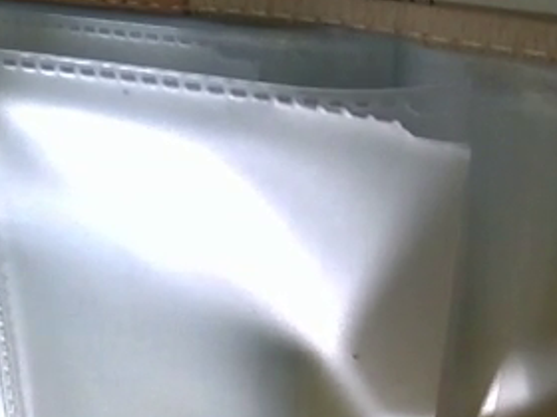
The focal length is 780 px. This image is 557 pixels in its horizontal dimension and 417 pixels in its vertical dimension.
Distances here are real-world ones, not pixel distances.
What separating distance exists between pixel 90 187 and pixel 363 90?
0.140 feet

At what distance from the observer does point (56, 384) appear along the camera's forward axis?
123 mm

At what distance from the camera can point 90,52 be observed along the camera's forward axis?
95 millimetres

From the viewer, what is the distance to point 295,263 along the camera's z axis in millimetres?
88

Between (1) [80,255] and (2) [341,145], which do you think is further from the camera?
(1) [80,255]

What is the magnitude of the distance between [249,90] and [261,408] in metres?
0.041

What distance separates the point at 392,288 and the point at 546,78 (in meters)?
0.027

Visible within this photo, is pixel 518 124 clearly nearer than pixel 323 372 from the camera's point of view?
Yes

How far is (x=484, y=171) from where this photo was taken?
0.074m

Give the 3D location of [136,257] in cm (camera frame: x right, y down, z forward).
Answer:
(-1.9, 0.6, 10.2)

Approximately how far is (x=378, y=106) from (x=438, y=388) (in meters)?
0.032

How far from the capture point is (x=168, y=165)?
0.093 m

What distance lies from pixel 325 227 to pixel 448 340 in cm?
1.8

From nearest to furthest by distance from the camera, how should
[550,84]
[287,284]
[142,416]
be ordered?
[550,84] → [287,284] → [142,416]

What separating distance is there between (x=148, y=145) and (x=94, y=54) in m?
0.013

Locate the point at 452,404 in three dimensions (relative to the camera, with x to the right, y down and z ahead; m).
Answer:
(0.019, 0.021, 0.084)

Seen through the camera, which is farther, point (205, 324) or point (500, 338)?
point (205, 324)

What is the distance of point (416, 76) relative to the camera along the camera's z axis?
0.244ft

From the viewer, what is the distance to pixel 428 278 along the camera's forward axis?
80mm

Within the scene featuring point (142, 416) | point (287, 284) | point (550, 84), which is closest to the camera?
point (550, 84)

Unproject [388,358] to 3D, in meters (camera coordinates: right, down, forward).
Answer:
(0.012, 0.017, 0.086)

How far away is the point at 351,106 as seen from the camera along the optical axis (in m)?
0.078

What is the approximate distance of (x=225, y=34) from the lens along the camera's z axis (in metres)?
0.084
